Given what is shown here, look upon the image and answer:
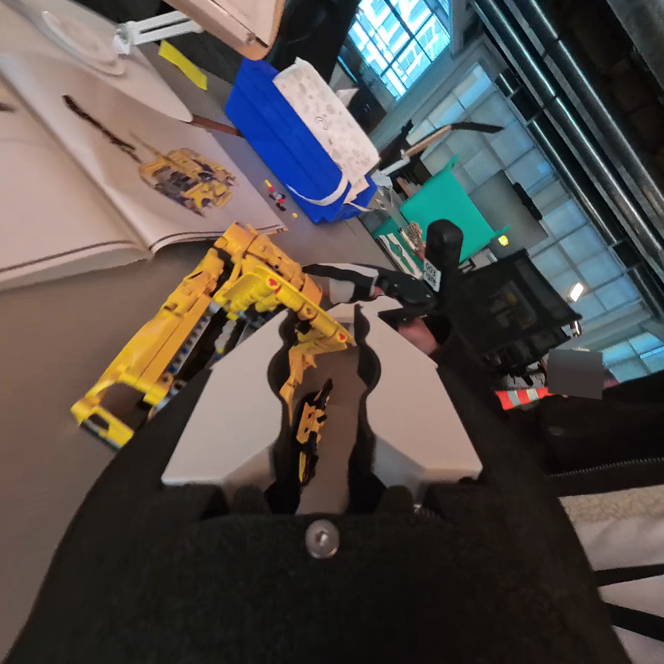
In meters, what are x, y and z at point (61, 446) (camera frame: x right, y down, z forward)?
(-0.145, 0.061, 0.153)

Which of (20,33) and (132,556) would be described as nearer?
(132,556)

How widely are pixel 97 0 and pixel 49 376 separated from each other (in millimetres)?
2777

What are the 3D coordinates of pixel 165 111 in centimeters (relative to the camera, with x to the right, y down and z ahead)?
(-22.4, -29.7, 39.4)

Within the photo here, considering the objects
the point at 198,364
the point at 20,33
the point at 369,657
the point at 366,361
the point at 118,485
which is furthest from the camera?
the point at 20,33

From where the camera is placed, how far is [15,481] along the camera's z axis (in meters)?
0.136

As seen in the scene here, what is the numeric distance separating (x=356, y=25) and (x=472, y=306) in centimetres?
621.6

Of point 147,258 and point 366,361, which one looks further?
point 147,258

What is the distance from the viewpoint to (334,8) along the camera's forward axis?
1.179 metres

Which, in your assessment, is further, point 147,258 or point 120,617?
point 147,258

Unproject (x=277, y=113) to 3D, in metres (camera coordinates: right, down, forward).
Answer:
(-0.093, -0.374, 0.503)

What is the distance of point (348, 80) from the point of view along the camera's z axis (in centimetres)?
444.1

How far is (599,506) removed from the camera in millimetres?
258

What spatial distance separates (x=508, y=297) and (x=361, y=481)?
127.6 cm

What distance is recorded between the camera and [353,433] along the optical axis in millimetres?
325

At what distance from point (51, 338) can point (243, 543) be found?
0.203m

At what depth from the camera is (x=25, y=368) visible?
0.160m

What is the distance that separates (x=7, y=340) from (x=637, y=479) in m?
0.467

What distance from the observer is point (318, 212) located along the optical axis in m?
0.551

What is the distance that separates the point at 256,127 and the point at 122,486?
624 millimetres

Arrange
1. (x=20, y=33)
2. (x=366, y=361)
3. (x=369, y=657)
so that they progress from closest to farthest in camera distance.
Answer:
(x=369, y=657)
(x=366, y=361)
(x=20, y=33)

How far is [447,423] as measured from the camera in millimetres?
75

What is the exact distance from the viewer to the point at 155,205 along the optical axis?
0.272 meters
